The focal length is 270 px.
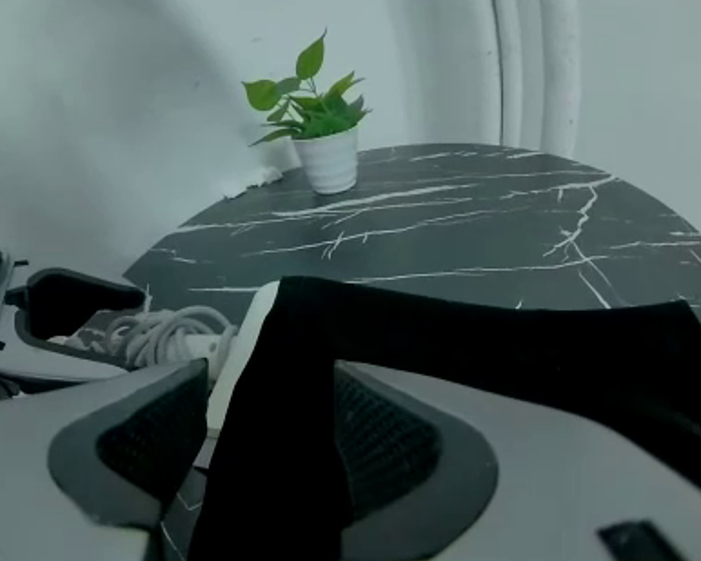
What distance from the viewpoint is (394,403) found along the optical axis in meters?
0.082

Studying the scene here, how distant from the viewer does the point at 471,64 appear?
558 millimetres

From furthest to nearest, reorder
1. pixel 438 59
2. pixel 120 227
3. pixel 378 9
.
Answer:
pixel 438 59
pixel 378 9
pixel 120 227

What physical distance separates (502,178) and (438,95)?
58.3 cm

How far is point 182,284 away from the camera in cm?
29.7

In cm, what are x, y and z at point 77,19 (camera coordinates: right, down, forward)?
(-38.0, -38.7, 15.5)

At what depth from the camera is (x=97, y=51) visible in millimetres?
207

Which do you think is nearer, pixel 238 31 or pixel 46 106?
pixel 46 106

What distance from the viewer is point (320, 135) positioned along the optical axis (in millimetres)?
360

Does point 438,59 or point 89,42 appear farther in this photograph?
point 438,59

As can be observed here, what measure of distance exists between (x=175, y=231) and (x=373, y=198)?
0.349 meters

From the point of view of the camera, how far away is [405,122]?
2.771 ft

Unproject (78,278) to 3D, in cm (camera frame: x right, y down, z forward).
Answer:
(-20.3, 0.8, 14.5)

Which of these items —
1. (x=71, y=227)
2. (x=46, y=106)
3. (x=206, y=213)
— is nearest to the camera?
(x=46, y=106)

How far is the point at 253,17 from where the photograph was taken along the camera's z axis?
36.9 centimetres

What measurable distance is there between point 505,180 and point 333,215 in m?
0.265

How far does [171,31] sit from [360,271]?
502mm

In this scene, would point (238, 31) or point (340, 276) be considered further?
point (238, 31)

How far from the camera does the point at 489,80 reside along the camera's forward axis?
0.553 meters

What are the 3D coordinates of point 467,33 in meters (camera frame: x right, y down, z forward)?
(0.322, -0.555, 0.505)

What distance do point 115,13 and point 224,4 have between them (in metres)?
0.209

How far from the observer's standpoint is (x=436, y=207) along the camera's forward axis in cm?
35.9

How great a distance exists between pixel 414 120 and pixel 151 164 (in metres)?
0.840
